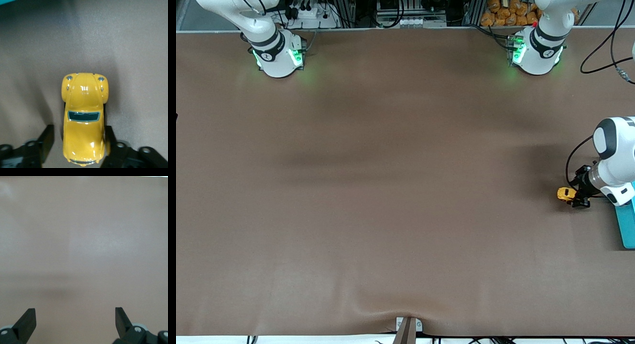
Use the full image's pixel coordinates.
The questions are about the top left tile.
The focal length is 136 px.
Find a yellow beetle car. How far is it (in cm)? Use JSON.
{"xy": [84, 120], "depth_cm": 12.7}
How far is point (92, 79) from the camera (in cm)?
13.5
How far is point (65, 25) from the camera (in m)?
0.140
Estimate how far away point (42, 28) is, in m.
0.141
